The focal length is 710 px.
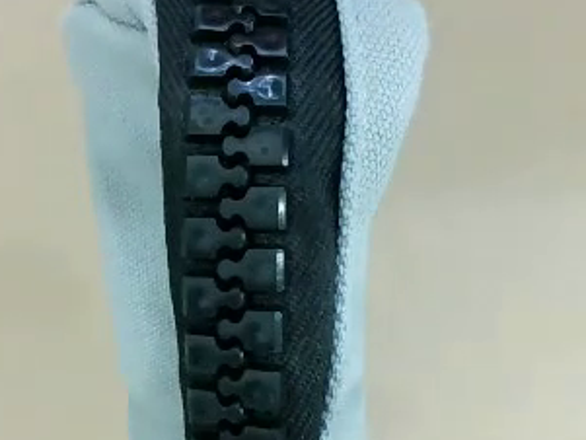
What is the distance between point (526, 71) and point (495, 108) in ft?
0.11

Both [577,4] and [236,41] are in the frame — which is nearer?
[236,41]

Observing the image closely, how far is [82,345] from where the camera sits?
1.397ft

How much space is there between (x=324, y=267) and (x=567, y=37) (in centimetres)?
41.2

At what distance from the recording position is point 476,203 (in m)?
0.45

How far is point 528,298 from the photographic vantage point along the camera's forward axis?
48.3cm

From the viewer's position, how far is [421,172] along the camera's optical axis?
441 millimetres

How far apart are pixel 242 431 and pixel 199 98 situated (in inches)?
1.65

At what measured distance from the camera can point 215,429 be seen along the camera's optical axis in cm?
8.7

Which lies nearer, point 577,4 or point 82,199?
point 82,199

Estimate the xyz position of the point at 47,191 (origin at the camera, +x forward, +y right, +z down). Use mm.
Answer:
(397, -143, -18)

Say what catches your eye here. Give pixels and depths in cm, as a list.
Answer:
- pouch (244, 172): 8.4 cm

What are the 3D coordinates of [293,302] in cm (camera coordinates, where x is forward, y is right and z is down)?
(8.7, 0.0, 1.0)

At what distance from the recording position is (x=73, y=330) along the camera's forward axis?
0.42m

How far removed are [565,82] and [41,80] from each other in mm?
331

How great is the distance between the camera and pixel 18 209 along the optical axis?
1.299ft

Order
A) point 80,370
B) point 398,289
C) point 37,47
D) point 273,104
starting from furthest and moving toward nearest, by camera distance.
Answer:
point 398,289 > point 80,370 > point 37,47 > point 273,104

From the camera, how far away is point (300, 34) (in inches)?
3.48
